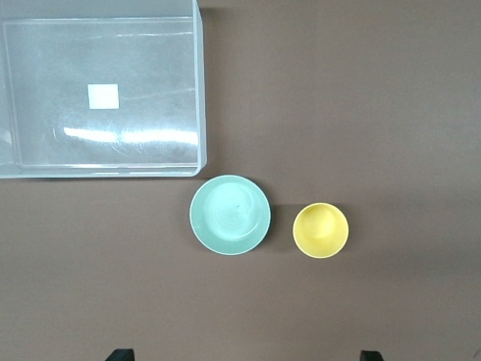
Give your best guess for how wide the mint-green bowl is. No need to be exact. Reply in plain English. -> The span of the mint-green bowl from edge to edge is 12 centimeters.
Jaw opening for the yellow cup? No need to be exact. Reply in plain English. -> The yellow cup is approximately 8 centimeters in width.
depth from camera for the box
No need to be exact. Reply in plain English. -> The scene depth at the box is 57 centimeters.
